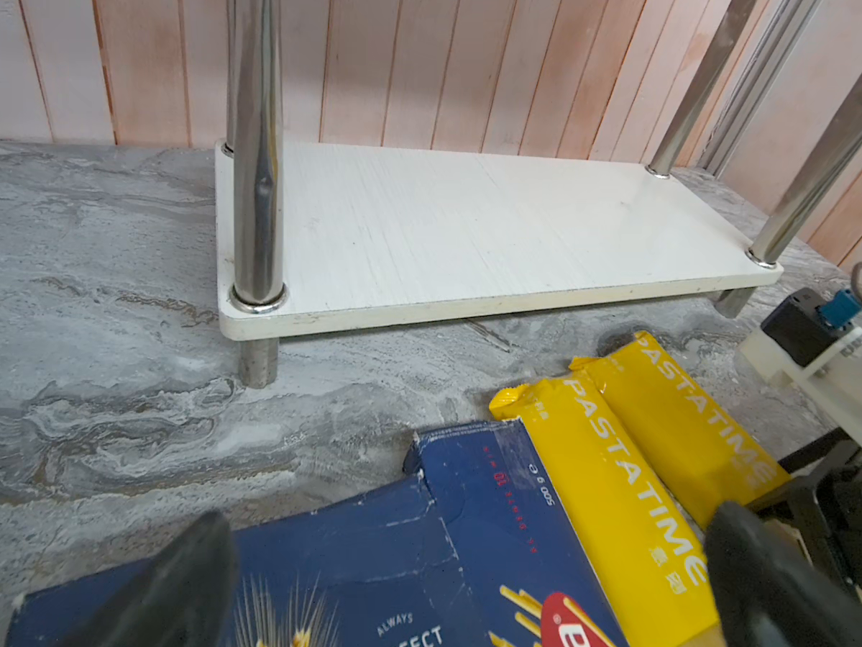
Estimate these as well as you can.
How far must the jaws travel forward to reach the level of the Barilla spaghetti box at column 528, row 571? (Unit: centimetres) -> I'd say 7.2 cm.
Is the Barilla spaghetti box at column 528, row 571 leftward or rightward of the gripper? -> Right!
